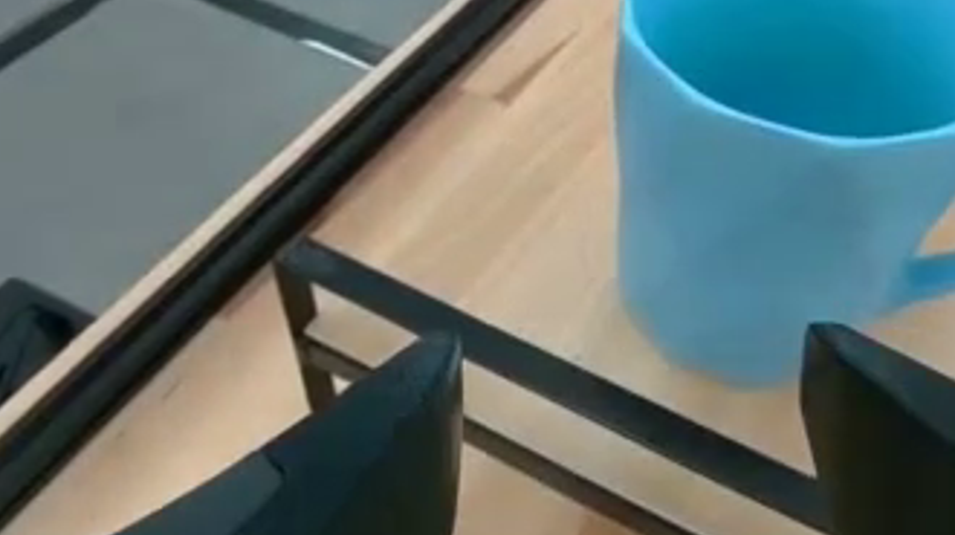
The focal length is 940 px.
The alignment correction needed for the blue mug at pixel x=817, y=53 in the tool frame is 6.1 centimeters right and 1.0 centimeters up.
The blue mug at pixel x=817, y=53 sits 24.4 centimeters from the camera.
